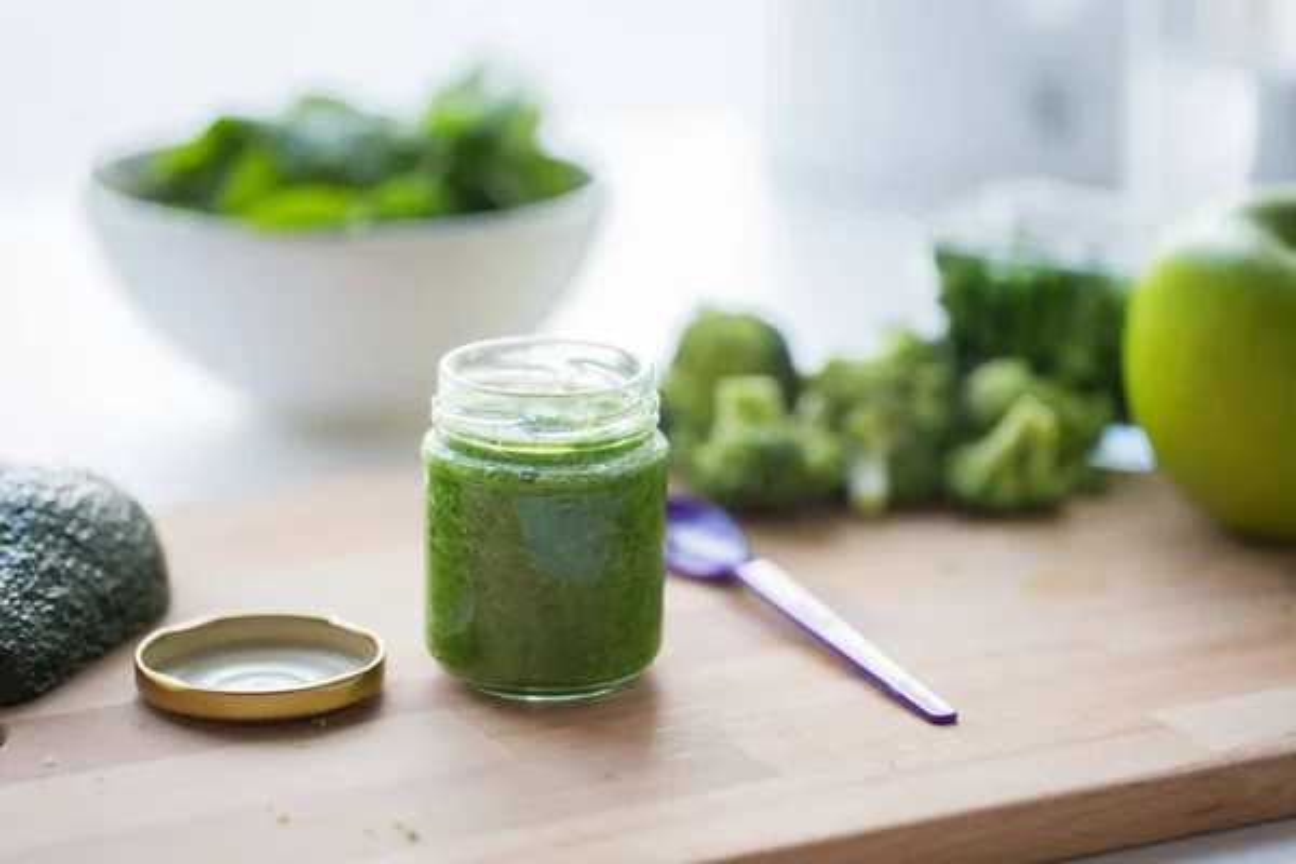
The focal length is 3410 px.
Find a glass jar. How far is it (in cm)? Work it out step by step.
Position in the image: (543, 519)
Opposite edges: (543, 342), (547, 696)
Size in the image = sqrt((547 - 543)^2 + (696 - 342)^2) = 354 px
Physical size: about 8.8 cm
Distance from the camera = focal length * physical size / size in the image = 3410 * 8.8 / 354 = 84.8 cm
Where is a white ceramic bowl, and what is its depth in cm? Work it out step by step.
Position in the image: (338, 292)
Opposite edges: (122, 288), (562, 292)
Size in the image = sqrt((562 - 122)^2 + (292 - 288)^2) = 440 px
Physical size: about 13.2 cm
Distance from the camera = focal length * physical size / size in the image = 3410 * 13.2 / 440 = 102.3 cm
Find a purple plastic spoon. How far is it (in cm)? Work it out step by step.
Position in the image: (731, 558)
Opposite edges: (666, 510), (955, 720)
Size in the image = sqrt((955 - 666)^2 + (720 - 510)^2) = 357 px
Physical size: about 9.8 cm
Distance from the camera = focal length * physical size / size in the image = 3410 * 9.8 / 357 = 93.6 cm
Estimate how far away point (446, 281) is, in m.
1.019
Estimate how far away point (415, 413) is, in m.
1.063
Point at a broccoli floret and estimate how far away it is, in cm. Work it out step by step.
Position in the image: (888, 420)
Opposite edges: (888, 333), (891, 506)
Size in the image = sqrt((891 - 888)^2 + (506 - 333)^2) = 173 px
Physical size: about 5.1 cm
Distance from the camera = focal length * physical size / size in the image = 3410 * 5.1 / 173 = 100.5 cm
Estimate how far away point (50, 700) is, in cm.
85.3
